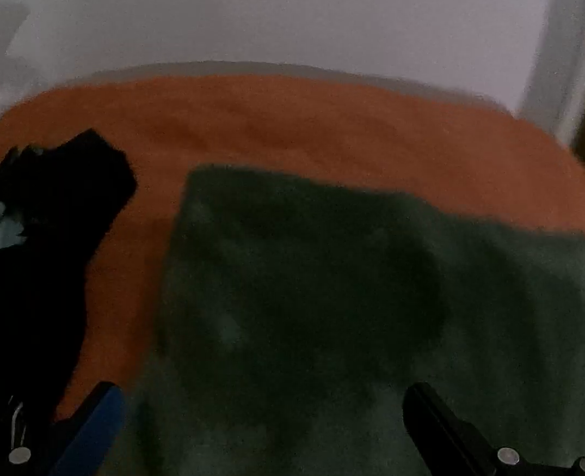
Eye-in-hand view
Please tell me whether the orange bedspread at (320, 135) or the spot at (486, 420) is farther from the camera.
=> The orange bedspread at (320, 135) is more distant.
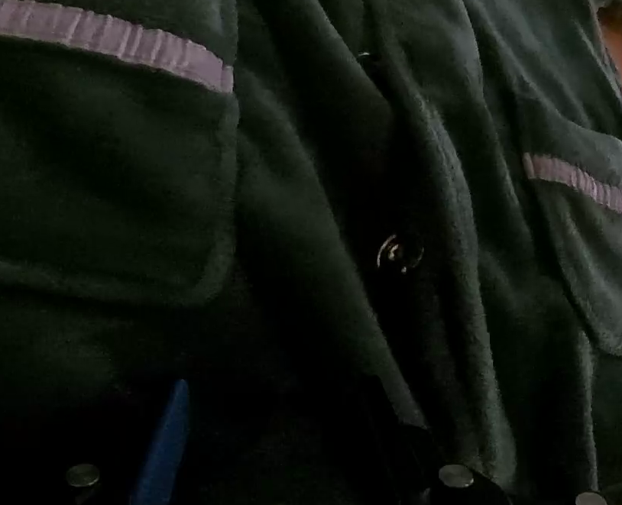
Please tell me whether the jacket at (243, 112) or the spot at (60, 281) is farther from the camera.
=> The jacket at (243, 112) is more distant.
